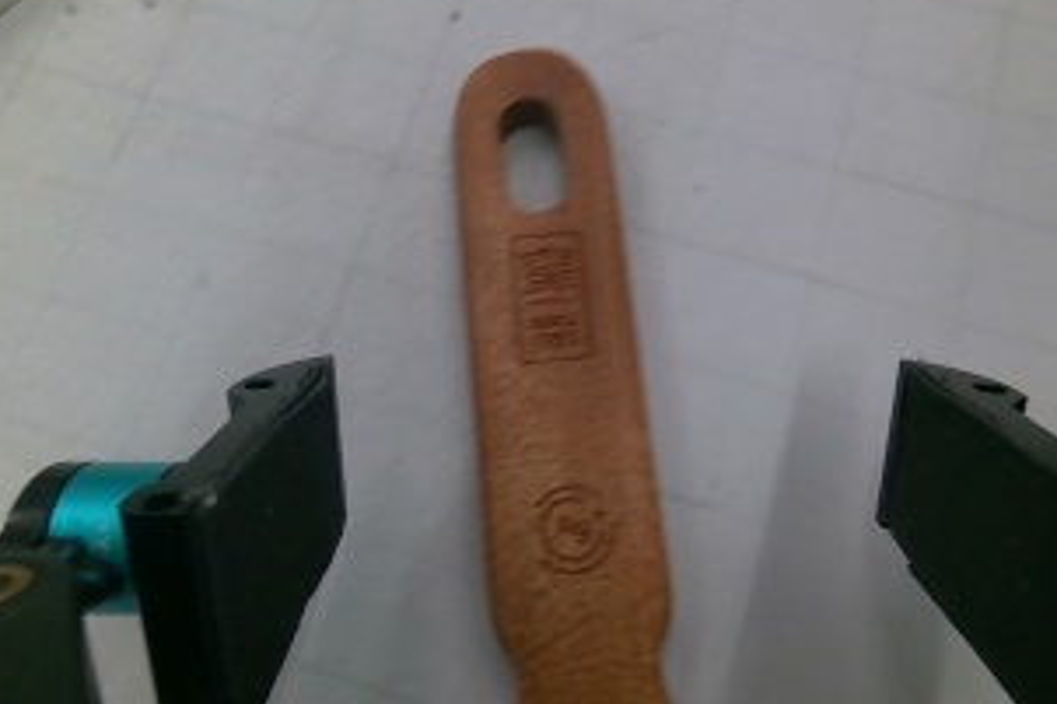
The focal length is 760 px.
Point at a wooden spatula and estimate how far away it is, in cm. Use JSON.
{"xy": [579, 562], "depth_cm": 10.2}
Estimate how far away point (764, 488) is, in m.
0.11
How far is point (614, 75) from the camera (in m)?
0.13
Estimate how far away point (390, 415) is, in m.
0.12
